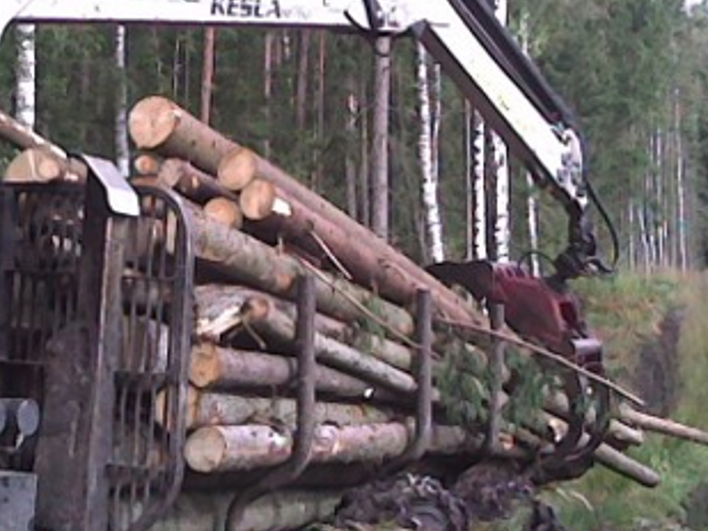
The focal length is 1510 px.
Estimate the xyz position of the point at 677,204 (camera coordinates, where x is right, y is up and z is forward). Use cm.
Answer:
(1192, 225, 5588)

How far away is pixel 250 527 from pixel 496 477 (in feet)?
7.51

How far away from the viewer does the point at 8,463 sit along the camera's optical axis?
528cm

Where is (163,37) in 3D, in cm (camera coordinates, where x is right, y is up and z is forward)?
(-313, 375, 2472)

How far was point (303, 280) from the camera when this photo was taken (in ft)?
22.3

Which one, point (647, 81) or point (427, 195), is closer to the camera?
point (427, 195)

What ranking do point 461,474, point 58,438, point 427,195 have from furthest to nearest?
point 427,195, point 461,474, point 58,438

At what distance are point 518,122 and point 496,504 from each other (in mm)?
2519

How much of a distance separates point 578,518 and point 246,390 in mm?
4690

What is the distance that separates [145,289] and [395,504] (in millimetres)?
2257

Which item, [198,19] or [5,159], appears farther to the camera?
[5,159]

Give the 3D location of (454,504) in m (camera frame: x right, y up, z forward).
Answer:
(0.50, -1.19, 7.58)

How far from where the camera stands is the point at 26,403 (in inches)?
199

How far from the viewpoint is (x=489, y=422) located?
8.43 metres

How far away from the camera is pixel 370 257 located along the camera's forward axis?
7862mm

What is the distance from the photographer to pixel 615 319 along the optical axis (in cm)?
2329

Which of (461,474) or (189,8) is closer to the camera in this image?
(189,8)

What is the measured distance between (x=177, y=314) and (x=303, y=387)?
118 centimetres

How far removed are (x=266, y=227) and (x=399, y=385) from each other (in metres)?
1.05

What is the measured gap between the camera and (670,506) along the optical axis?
1116 cm

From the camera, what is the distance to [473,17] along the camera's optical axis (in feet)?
29.6

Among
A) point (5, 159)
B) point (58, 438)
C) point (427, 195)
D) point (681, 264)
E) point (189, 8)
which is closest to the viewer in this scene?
point (58, 438)

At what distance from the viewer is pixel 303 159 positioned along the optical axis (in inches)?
951
